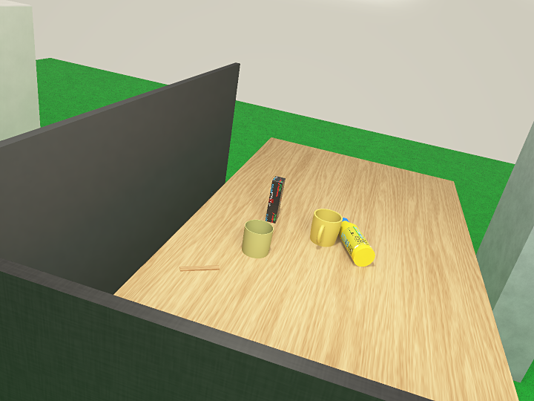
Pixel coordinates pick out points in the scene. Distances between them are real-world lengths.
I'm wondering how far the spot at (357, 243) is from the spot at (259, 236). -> roughly 24cm
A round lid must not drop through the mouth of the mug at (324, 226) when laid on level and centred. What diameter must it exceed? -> roughly 7cm
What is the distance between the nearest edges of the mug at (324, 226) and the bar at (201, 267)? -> roughly 26cm
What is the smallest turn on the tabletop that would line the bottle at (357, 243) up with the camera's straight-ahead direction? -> roughly 14 deg
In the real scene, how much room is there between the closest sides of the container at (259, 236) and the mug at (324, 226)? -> roughly 12cm
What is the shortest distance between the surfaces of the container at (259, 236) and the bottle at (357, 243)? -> roughly 19cm
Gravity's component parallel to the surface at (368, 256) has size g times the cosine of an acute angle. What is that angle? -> roughly 0 deg
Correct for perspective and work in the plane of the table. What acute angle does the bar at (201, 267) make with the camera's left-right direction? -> roughly 16 deg
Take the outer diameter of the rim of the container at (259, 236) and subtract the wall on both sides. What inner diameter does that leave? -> roughly 6cm
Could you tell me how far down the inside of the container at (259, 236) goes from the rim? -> roughly 6cm
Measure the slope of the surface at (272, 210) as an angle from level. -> roughly 90 deg
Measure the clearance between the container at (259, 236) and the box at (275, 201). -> roughly 12cm
